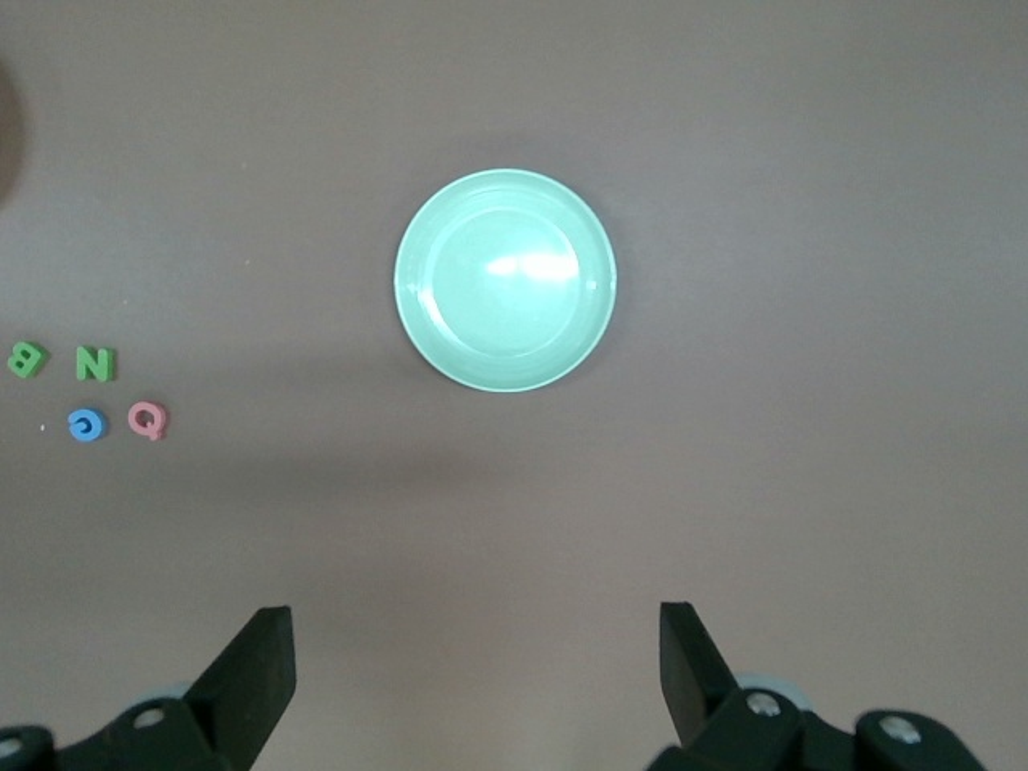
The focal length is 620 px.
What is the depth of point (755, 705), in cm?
10.2
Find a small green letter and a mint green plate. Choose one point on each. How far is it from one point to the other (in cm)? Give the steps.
Small green letter: pixel (26, 360), depth ≈ 58.4 cm
Mint green plate: pixel (505, 281), depth ≈ 57.4 cm
Gap in the image plane ≈ 46.0 cm
Depth gap = 58.4 - 57.4 = 1.0 cm
Distance = √(gap in the image plane² + depth gap²) = √(46.0² + 1.0²) = 46.0 cm
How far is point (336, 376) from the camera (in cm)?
59.3
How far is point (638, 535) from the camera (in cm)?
61.2
